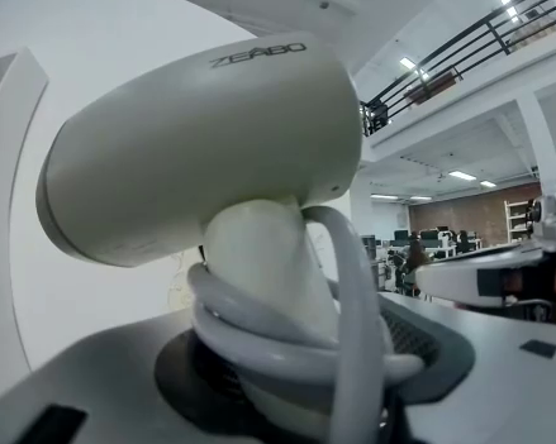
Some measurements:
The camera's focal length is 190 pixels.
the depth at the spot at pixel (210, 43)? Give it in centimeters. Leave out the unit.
76.0
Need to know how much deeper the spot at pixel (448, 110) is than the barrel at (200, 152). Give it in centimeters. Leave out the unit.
143.5
